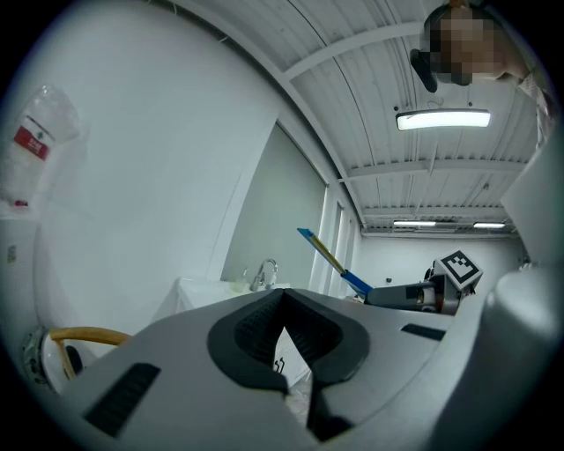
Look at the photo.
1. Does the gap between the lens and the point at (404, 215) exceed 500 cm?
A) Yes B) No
B
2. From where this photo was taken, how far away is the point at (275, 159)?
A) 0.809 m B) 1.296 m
B
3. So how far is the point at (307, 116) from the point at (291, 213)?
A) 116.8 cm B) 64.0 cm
A
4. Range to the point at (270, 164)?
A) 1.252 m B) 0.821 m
A
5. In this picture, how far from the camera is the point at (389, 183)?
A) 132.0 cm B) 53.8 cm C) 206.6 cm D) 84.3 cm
C
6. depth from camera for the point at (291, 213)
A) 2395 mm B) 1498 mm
B
